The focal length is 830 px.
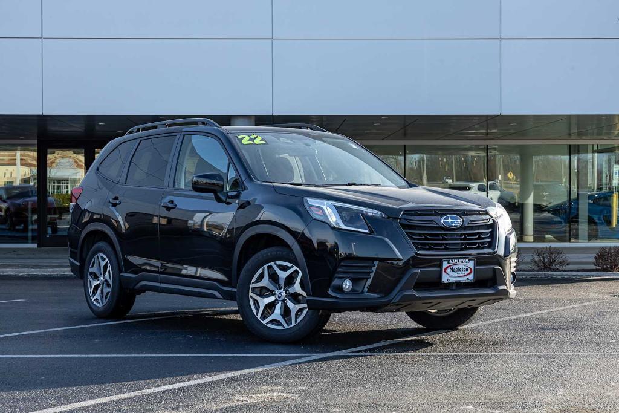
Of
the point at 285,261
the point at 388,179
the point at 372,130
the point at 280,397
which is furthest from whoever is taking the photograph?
the point at 372,130

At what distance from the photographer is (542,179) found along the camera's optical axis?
24281mm

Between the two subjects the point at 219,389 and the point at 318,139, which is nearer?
the point at 219,389

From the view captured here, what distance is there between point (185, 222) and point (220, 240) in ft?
1.68

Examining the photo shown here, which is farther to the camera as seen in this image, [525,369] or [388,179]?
[388,179]

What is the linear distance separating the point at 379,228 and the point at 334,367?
112 cm

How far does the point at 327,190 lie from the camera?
6.79 meters

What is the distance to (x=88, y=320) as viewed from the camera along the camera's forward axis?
346 inches

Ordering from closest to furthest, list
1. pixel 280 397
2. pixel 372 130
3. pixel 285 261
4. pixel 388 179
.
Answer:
1. pixel 280 397
2. pixel 285 261
3. pixel 388 179
4. pixel 372 130

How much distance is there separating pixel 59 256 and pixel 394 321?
13315 mm

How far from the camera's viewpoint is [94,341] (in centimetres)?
737

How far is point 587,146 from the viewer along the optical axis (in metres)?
24.2

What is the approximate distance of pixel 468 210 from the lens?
6.74 metres

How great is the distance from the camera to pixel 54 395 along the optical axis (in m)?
5.21

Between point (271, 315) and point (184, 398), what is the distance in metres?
1.83

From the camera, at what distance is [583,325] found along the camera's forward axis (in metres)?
8.20

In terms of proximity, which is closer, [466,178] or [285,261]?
[285,261]

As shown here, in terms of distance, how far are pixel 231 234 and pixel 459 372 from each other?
236 centimetres

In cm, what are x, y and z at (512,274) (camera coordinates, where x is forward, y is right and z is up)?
(706, 173, -58)

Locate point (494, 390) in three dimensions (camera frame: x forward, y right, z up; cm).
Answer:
(526, 117, -117)

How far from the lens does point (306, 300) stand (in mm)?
6516

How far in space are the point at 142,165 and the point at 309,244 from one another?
2726mm

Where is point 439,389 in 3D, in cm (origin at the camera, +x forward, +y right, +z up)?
(531, 83, -117)
